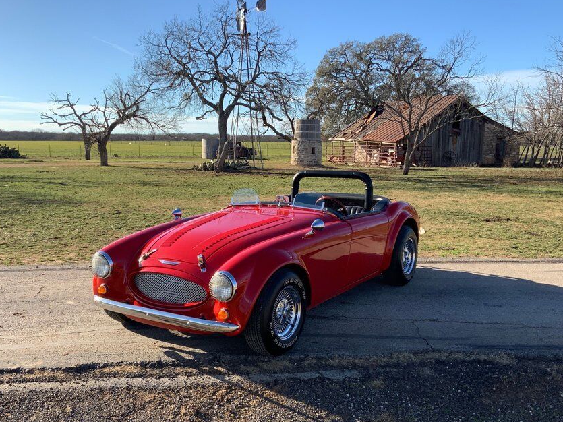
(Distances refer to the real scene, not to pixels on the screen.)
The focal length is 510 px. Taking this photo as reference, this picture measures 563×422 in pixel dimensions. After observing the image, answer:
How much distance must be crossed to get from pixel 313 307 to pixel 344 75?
39.5 m

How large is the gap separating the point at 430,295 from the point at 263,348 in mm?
2685

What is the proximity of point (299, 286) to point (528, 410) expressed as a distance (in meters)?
1.84

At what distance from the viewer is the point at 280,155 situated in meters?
68.2

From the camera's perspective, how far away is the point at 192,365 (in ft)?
12.9

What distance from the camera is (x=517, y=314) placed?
5.28m

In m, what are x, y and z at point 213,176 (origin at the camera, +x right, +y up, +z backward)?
(-4.04, 2.05, -30.47)

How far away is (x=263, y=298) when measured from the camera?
151 inches

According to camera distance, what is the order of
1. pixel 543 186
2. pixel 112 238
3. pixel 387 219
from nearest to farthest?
pixel 387 219, pixel 112 238, pixel 543 186

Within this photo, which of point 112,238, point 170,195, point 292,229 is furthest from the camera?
point 170,195

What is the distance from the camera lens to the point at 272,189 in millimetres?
21656

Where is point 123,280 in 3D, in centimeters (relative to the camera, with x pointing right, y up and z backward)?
(-131, -58, -422)

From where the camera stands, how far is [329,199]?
6116mm

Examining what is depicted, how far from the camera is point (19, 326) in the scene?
4.64 meters

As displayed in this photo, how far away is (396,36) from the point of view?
4948 centimetres

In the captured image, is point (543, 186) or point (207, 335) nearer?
point (207, 335)

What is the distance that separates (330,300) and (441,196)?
46.4ft

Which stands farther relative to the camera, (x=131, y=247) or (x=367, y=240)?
(x=367, y=240)

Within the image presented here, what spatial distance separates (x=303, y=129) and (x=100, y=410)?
39.4m

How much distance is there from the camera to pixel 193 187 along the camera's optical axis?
22.7m

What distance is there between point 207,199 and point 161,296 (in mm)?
13858

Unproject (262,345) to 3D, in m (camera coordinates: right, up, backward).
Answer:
(-0.14, -1.03, -3.90)
